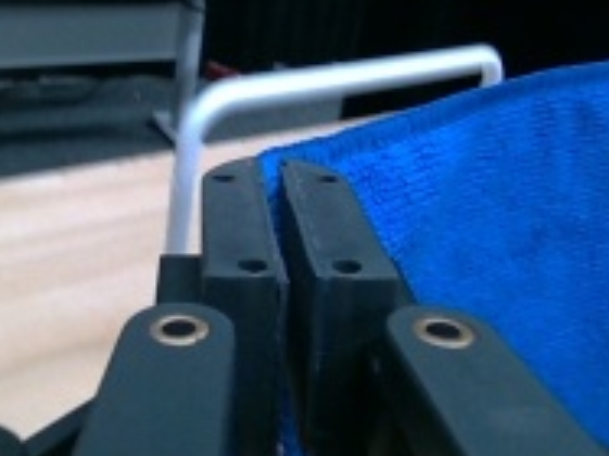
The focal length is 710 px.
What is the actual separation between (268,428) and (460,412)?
0.028 meters

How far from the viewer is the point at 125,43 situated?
175.3 cm

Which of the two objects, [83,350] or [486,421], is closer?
[486,421]

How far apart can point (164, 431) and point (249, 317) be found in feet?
0.078

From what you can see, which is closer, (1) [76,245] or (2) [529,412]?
(2) [529,412]

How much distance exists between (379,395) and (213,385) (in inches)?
0.93

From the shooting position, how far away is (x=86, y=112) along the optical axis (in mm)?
2010

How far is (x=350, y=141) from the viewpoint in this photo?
14.3 cm

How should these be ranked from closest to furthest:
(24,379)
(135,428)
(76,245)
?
(135,428), (24,379), (76,245)

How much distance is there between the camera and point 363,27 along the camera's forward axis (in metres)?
1.627

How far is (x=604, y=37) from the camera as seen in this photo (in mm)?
1410

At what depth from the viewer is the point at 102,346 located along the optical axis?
15.06 inches

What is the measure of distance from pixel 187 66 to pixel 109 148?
0.305m

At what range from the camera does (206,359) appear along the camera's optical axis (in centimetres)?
6.7

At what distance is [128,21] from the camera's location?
5.643 ft

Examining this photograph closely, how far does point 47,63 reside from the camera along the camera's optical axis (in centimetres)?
166.2

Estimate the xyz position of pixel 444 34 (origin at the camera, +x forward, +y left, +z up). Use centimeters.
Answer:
(154.8, -29.3, 41.7)

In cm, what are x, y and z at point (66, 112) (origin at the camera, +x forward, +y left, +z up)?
(198.4, 69.9, 33.8)

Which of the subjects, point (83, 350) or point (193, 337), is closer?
point (193, 337)

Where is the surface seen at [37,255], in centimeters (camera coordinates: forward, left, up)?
(43.4, 17.1, -1.8)

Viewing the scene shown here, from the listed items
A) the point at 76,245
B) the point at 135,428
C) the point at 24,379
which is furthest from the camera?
the point at 76,245
